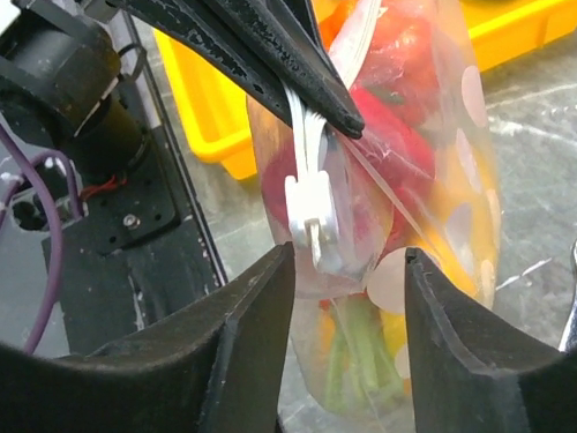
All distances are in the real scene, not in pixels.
The distance separating point (80,132) and point (74,295) is roughly 12.9 cm.
Measured from the camera, point (74,295) is 42.8 cm away.
From where the picture was taken, point (208,149) is about 38.6 cm away.
Measured from the camera, point (344,87) is 13.1 cm away.
